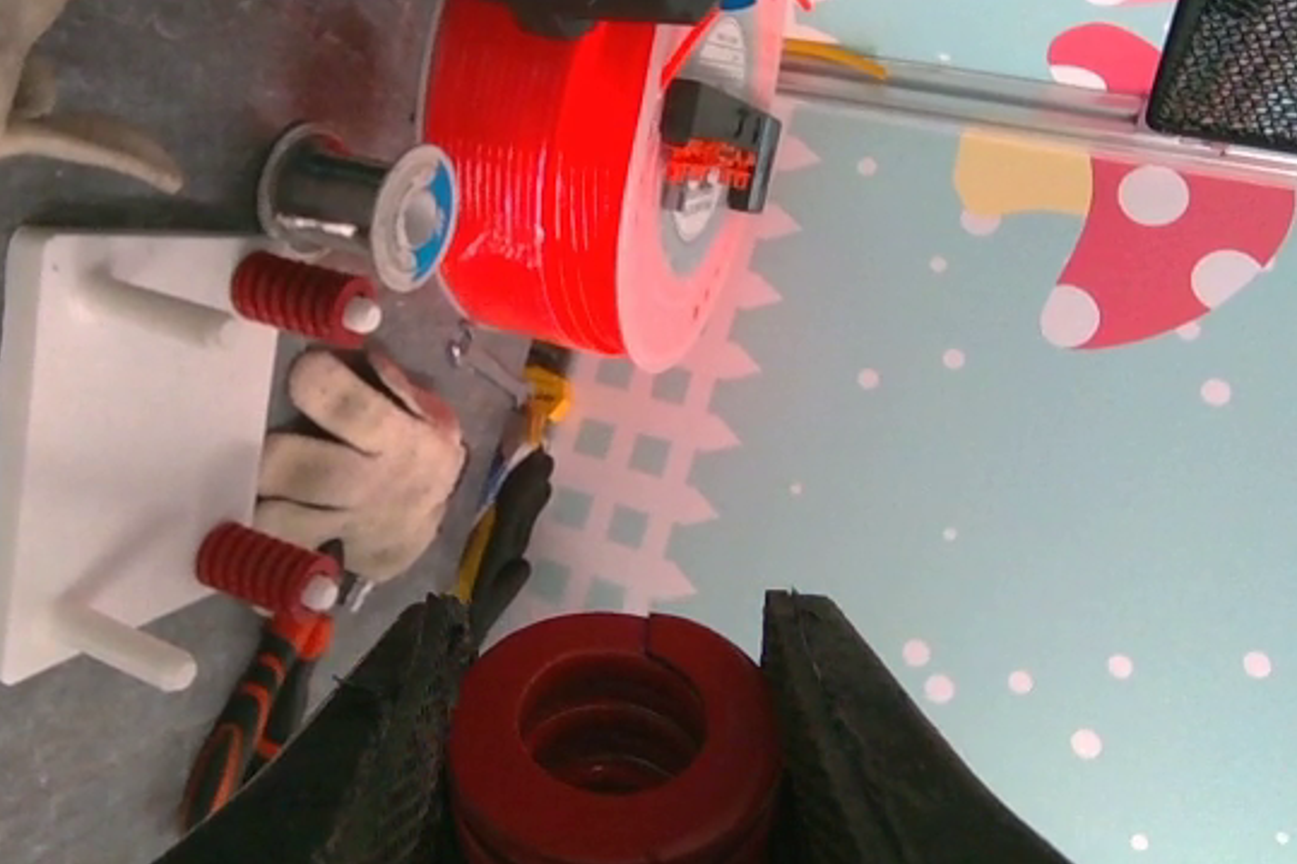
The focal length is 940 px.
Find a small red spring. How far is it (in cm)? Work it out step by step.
Pixel: (316, 302)
Edge pixels: (232, 279), (376, 319)
Span in the image = sqrt((376 - 232)**2 + (319 - 279)**2) = 149 px
Actual span ~ 6.2 cm
Distance = focal length * actual span / span in the image = 940 * 6.2 / 149 = 39.1 cm
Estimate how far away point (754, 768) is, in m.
0.080
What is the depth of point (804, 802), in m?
0.078
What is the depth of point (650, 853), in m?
0.073
